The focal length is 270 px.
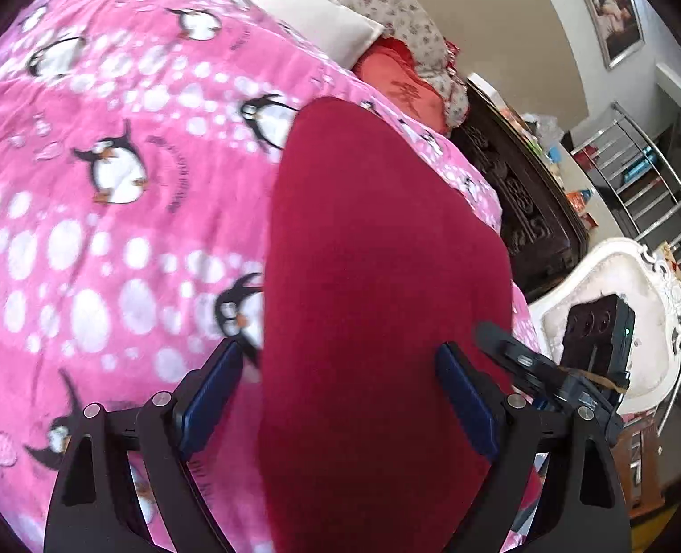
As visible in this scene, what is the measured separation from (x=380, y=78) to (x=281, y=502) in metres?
0.906

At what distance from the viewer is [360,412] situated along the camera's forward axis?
0.100 meters

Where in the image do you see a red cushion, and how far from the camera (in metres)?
(400, 81), 0.687 metres

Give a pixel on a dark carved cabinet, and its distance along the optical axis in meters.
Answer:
(521,197), 0.916 meters

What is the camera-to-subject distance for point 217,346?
0.099 meters

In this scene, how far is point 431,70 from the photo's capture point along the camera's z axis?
776 millimetres

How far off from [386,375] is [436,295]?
2.04 inches

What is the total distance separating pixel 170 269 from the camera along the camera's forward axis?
107 mm

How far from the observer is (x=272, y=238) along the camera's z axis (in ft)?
0.457

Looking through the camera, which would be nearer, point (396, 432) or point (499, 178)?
point (396, 432)

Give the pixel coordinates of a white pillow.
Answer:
(316, 18)

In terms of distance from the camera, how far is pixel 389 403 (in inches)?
4.10

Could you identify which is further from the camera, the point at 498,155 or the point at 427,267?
the point at 498,155

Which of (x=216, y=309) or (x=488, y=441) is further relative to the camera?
(x=216, y=309)

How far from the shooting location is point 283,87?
0.566 ft

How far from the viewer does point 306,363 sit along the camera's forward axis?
0.351ft

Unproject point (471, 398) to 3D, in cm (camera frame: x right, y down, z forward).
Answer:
(4.4, 4.1, 7.9)

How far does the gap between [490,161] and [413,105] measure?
0.553 meters

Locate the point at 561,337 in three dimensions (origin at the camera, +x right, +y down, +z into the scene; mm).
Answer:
(628, 173, 581)

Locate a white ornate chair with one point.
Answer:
[648,355]

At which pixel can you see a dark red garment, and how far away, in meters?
(379, 295), 0.124 meters
